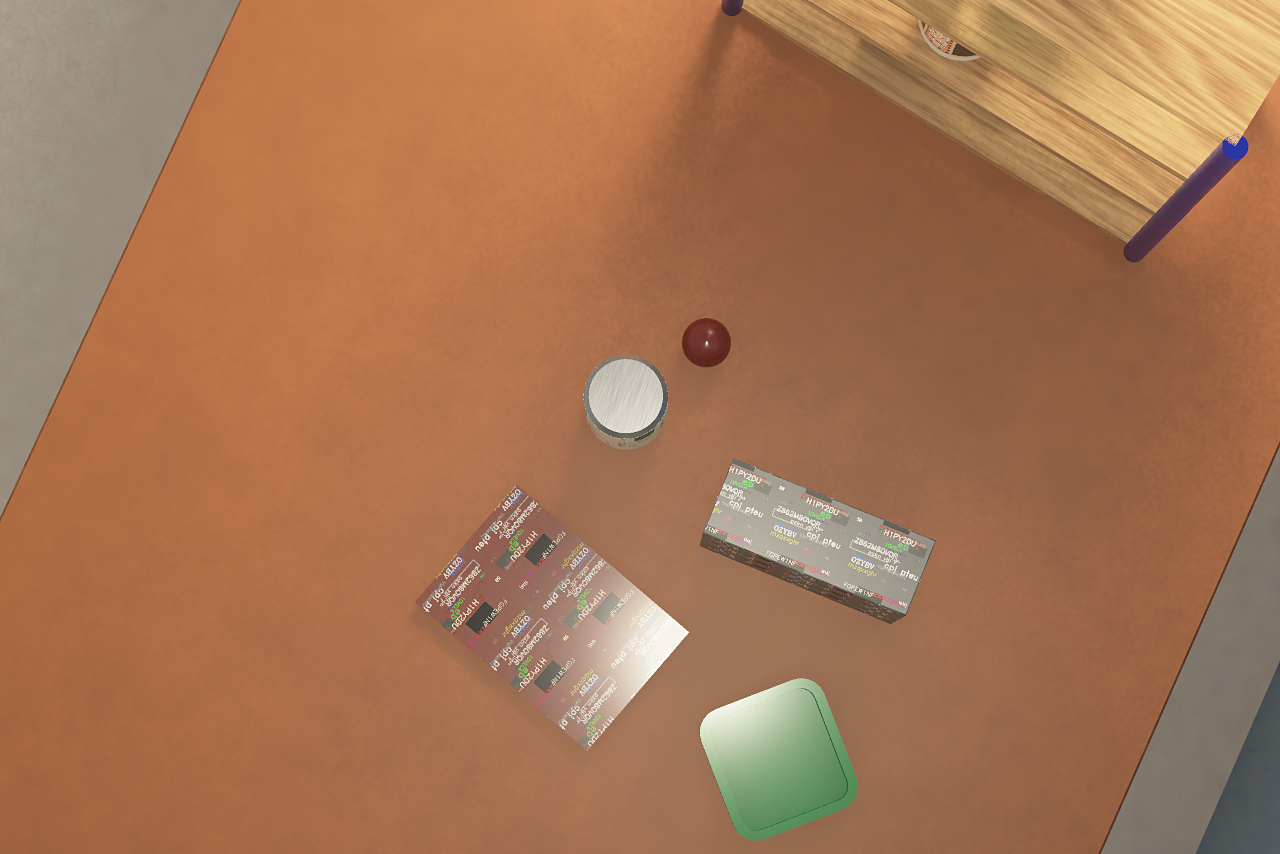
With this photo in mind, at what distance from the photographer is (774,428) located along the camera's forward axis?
131.42 inches

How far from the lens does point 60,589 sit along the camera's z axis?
332.8cm

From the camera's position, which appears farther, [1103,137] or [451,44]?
[451,44]

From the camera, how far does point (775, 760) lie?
10.871 ft

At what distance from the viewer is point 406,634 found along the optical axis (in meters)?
3.325

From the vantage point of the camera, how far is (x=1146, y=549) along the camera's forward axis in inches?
131.10

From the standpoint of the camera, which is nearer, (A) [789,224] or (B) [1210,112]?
(B) [1210,112]

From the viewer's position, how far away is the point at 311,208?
335.3cm

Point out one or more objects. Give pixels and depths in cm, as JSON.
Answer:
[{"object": "ball", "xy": [706, 342], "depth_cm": 330.4}, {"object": "book", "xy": [551, 617], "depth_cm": 331.6}]

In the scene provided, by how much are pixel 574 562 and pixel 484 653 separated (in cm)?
10.3

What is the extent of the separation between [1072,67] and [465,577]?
68.6cm

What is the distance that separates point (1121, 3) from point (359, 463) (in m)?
0.842

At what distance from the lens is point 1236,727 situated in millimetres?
3999

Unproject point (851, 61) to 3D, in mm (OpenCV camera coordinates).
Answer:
(171, -296, 3345)

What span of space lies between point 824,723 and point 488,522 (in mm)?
314

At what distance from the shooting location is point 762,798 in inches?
130.36

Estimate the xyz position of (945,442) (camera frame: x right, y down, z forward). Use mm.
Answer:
(247, 13, 3337)

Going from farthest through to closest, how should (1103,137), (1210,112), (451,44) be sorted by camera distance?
(451,44)
(1103,137)
(1210,112)
